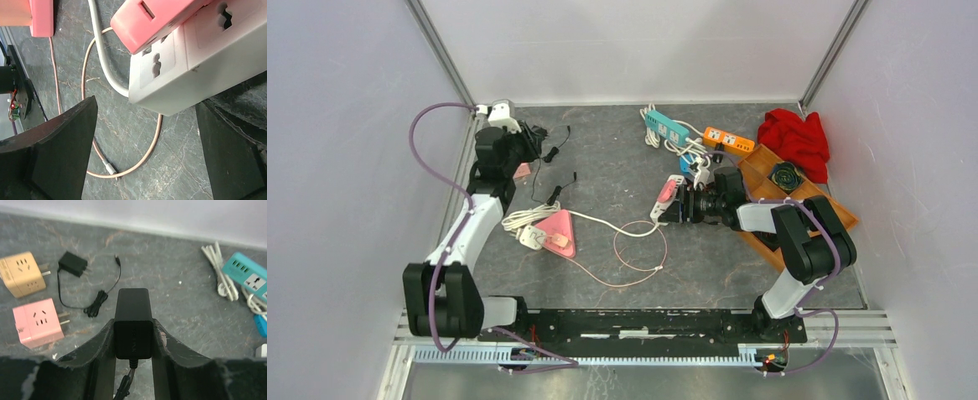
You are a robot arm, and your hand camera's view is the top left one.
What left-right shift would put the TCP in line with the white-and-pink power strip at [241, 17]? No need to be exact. 4 cm to the right
